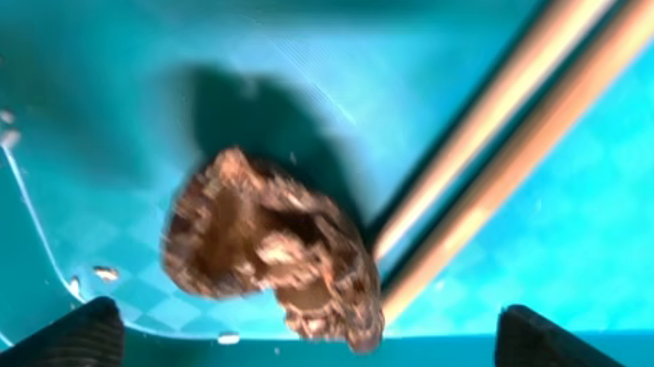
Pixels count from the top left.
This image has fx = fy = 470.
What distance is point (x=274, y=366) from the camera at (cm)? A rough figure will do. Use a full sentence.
The camera is separated from point (x=274, y=366) by 15 centimetres.

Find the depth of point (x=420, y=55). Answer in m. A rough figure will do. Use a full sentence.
The estimated depth of point (x=420, y=55) from the camera is 0.09 metres.

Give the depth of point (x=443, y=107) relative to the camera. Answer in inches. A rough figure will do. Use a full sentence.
From where the picture was taken, point (x=443, y=107) is about 4 inches away.

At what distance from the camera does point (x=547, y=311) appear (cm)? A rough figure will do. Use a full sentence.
Looking through the camera, point (x=547, y=311) is about 15 centimetres away.

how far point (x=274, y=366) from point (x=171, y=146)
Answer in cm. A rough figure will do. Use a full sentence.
A string stretched from point (x=274, y=366) to point (x=171, y=146) would measure 8 centimetres.

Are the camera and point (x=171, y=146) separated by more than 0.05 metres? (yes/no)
yes

